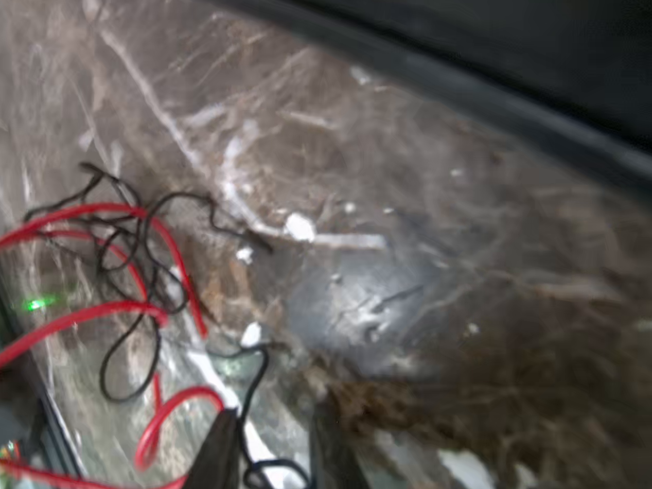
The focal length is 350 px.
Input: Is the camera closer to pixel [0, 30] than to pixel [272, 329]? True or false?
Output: False
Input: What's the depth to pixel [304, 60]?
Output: Approximately 8.7 cm.
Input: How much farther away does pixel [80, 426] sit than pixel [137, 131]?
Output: About 6.9 cm further away.
